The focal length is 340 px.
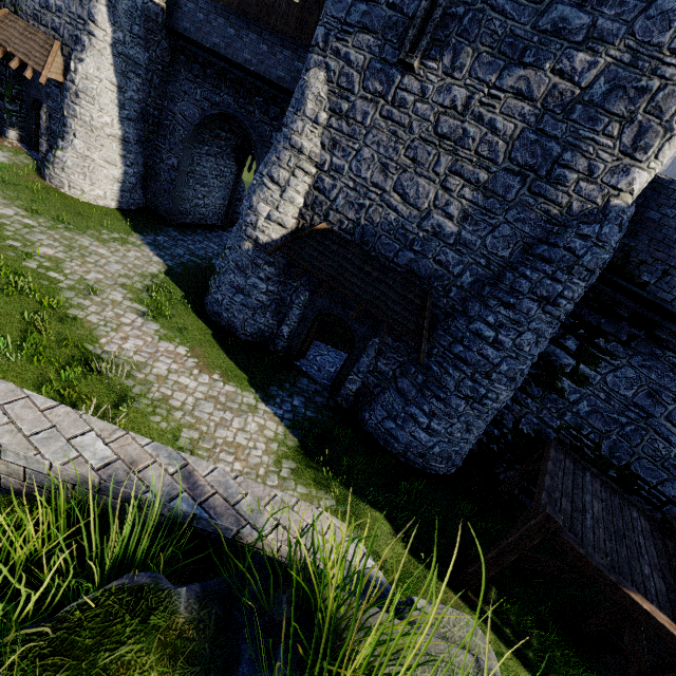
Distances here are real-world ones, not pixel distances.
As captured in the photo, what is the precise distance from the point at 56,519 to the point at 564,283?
10.3 metres

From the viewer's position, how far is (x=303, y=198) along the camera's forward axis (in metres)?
11.5

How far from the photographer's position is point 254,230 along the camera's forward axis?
1200 cm

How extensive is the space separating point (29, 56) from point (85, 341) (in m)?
15.0

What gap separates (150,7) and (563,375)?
877 inches

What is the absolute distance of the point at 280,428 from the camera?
10.4 meters

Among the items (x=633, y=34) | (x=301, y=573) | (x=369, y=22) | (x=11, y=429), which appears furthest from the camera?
(x=369, y=22)

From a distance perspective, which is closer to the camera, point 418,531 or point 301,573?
point 301,573

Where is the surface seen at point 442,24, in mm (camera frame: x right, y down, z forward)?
(2638, -7941, 8570)

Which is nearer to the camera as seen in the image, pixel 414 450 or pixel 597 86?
pixel 597 86

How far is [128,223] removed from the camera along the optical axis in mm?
16469

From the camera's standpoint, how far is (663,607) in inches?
248

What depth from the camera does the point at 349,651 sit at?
141 centimetres

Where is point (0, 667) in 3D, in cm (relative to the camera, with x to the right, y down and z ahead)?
(-151, 147, 151)

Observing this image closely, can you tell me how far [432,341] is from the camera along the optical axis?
10477 millimetres

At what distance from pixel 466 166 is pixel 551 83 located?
7.74 ft

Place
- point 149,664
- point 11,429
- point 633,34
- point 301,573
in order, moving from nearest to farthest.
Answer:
point 149,664
point 301,573
point 11,429
point 633,34

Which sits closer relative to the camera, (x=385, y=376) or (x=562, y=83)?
(x=562, y=83)

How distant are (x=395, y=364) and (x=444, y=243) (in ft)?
13.8

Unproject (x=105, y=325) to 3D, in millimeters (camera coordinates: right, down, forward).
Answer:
(-7337, -383, 10648)

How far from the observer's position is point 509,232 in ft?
29.7

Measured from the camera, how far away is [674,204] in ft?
27.9

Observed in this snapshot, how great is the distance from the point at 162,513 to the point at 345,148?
10.7 metres
